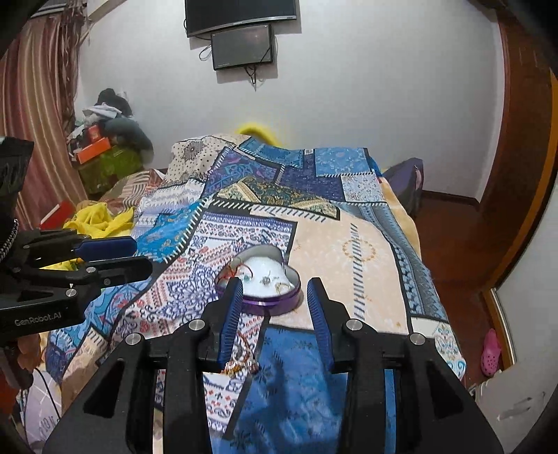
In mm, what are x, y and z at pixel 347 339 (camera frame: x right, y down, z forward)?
(29, 41, 71)

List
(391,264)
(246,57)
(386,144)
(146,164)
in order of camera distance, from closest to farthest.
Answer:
1. (391,264)
2. (246,57)
3. (386,144)
4. (146,164)

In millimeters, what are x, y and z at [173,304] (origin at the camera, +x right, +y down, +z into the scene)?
(-125, 93, 242)

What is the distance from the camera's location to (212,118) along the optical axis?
135.1cm

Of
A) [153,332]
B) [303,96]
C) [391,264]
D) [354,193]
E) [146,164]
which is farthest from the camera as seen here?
[146,164]

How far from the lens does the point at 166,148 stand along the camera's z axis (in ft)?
5.044

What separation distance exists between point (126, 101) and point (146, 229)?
1.532 metres

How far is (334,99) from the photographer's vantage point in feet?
3.803

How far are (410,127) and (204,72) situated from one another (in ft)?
4.853

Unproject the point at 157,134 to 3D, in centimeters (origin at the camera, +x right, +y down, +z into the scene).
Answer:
(-93.4, -79.3, 145.7)

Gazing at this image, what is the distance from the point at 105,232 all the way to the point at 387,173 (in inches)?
63.10

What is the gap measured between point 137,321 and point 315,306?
0.696 feet

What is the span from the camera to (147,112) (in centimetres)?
133.5

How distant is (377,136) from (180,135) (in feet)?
4.792

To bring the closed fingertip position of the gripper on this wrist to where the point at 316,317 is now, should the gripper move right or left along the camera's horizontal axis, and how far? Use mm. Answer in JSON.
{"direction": "right", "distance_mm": 20}

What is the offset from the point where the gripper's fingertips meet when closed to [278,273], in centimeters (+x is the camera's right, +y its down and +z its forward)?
(0.8, 1.7, 14.0)

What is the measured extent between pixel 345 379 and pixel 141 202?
2.706 feet

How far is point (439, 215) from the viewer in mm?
1317

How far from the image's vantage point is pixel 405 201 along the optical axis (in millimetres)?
1188

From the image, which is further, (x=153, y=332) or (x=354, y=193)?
(x=354, y=193)

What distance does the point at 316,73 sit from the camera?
107.0 cm

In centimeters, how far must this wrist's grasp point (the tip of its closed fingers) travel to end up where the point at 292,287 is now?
11.5

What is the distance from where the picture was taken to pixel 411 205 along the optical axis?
1207 mm

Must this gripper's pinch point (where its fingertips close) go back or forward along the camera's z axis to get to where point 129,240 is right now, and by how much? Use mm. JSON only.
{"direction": "forward", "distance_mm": 26}

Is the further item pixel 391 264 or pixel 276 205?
pixel 276 205

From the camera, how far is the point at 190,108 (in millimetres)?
1313

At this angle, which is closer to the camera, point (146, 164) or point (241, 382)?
point (241, 382)
